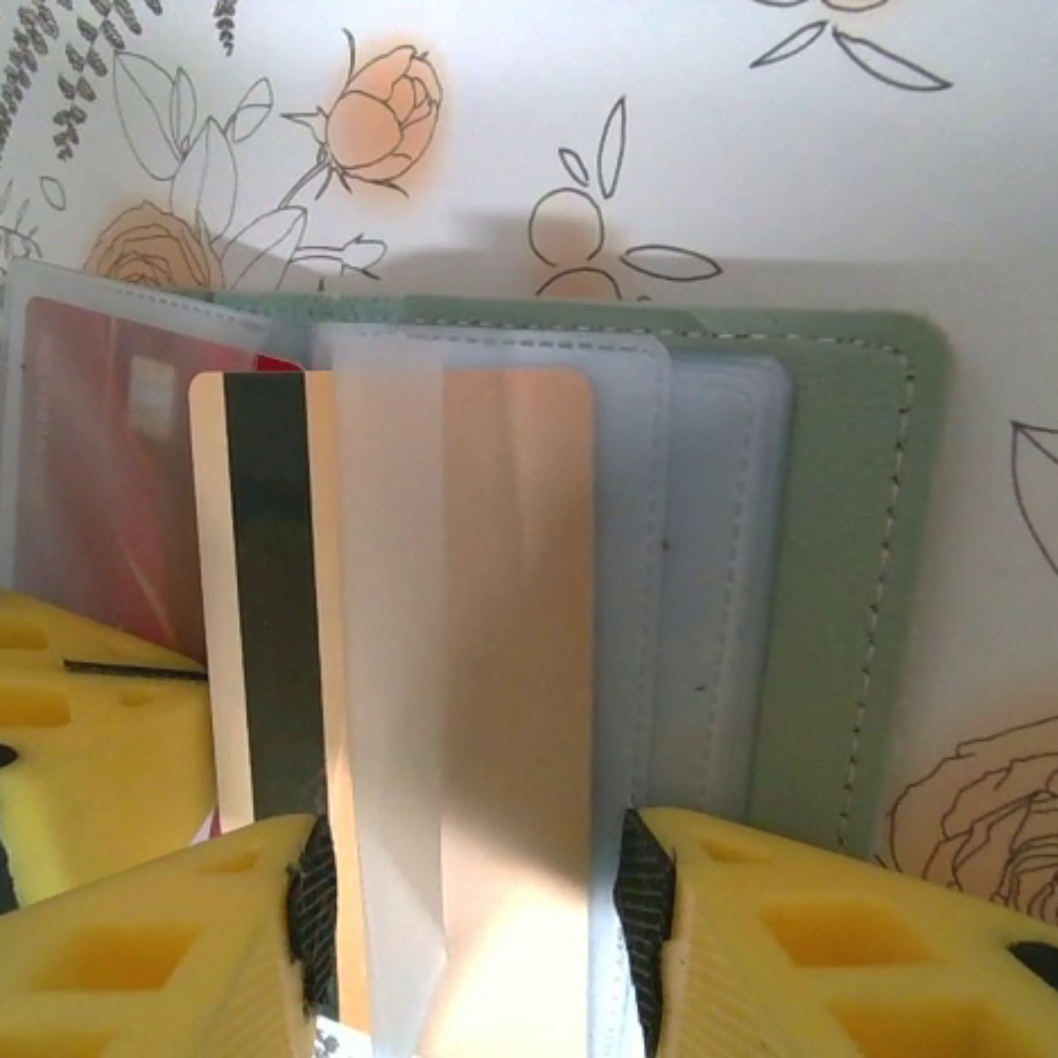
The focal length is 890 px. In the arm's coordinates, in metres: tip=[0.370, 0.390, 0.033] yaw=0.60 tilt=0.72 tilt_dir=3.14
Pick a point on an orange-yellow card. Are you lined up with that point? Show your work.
Orange-yellow card: pixel (509, 652)
Where the gripper would land if lowered straight down: (495, 842)
Error right in the image ~ 0.003 m
Error up in the image ~ 0.021 m
Image right, in the arm's axes = (cos(yaw), sin(yaw)) = (cos(0.60), sin(0.60)) = (0.825, 0.565)
Image up, in the arm's axes = (-sin(yaw), cos(yaw)) = (-0.565, 0.825)
Move = error right * image right + error up * image up = 0.003 * (0.825, 0.565) + 0.021 * (-0.565, 0.825) = (-0.009, 0.019) m
Target = tip + move = (0.370, 0.390) + (-0.009, 0.019) = (0.361, 0.409) m
Length of the move = sqrt((-0.009)**2 + 0.019**2) = 0.021 m
Lined up (within 0.02 m)? 0.021 >= 0.02, so no
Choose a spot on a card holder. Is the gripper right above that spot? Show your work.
Card holder: pixel (848, 561)
Where the gripper would land if lowered straight down: (495, 842)
Error right in the image ~ 0.033 m
Error up in the image ~ 0.031 m
Image right, in the arm's axes = (cos(yaw), sin(yaw)) = (cos(0.60), sin(0.60)) = (0.825, 0.565)
Image up, in the arm's axes = (-sin(yaw), cos(yaw)) = (-0.565, 0.825)
Move = error right * image right + error up * image up = 0.033 * (0.825, 0.565) + 0.031 * (-0.565, 0.825) = (0.010, 0.044) m
Target = tip + move = (0.370, 0.390) + (0.010, 0.044) = (0.380, 0.434) m
Length of the move = sqrt(0.010**2 + 0.044**2) = 0.045 m
Lined up (within 0.02 m)? 0.045 >= 0.02, so no
